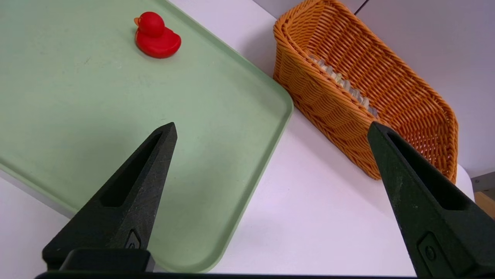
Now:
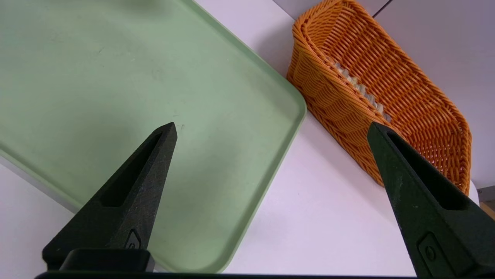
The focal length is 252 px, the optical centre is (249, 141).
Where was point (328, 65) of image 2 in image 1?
[310, 62]
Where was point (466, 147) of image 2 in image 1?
[452, 135]
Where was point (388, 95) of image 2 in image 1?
[375, 89]
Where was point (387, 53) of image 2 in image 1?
[371, 48]
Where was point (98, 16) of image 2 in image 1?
[85, 27]
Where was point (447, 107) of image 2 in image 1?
[432, 97]
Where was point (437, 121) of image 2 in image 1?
[424, 111]
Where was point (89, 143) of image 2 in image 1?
[79, 148]
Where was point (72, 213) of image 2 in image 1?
[67, 217]
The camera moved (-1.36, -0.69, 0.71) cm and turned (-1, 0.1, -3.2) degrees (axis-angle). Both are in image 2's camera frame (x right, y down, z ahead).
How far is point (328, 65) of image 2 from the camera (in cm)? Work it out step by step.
In image 1: (310, 62)
Lens distortion: small
Without the rotation = (310, 62) rotated by (1, -0.1, 3.2) degrees = (314, 61)
Disparity in x = 314 − 328 = -14 px
Pixels from centre = 314 − 249 = 65 px
Depth = (focal length × move right − pixels from centre × move ahead) / disparity = (252 × (-1.36) − 65 × 0.71) / (-14) = (-342.72 − 46.15) / (-14) = -388.87 / (-14) = 27.8 cm
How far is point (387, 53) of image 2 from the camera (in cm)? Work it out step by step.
In image 1: (371, 48)
Lens distortion: small
Without the rotation = (371, 48) rotated by (1, -0.1, 3.2) degrees = (376, 50)
Disparity in x = 376 − 387 = -11 px
Pixels from centre = 376 − 249 = 127 px
Depth = (focal length × move right − pixels from centre × move ahead) / disparity = (252 × (-1.36) − 127 × 0.71) / (-11) = (-342.72 − 90.17) / (-11) = -432.89 / (-11) = 39.4 cm
